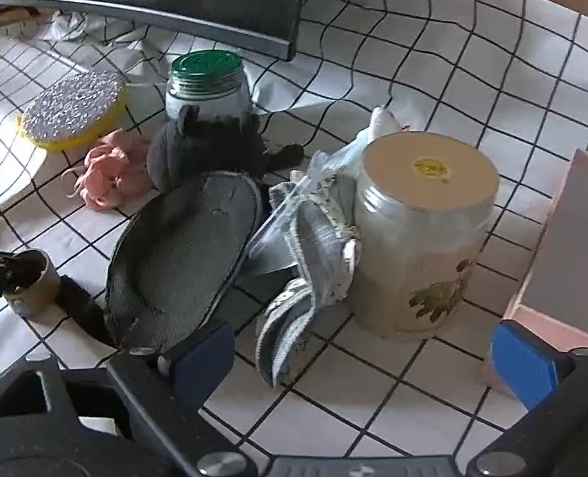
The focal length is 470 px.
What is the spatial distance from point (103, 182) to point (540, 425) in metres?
0.35

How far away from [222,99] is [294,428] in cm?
26.6

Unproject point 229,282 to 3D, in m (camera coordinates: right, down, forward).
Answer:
(-0.035, 0.023, 0.251)

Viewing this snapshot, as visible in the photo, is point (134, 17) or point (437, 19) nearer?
point (437, 19)

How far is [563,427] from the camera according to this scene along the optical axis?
5.9 cm

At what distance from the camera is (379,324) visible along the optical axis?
10.66 inches

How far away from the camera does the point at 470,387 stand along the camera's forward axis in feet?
0.81

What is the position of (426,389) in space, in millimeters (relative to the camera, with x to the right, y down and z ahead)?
(73, 86, 250)

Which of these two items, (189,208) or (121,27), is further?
(121,27)

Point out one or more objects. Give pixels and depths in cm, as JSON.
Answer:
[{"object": "lidded jar", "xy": [422, 230], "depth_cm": 21.9}]

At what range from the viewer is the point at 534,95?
368 millimetres

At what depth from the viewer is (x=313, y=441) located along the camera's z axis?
22.9cm

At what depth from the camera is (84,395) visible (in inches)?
3.23

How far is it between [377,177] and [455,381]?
127mm

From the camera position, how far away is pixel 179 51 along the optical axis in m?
0.55

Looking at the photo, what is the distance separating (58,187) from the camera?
38.1cm

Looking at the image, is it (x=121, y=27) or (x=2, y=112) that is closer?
(x=2, y=112)

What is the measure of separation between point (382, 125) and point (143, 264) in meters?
0.18
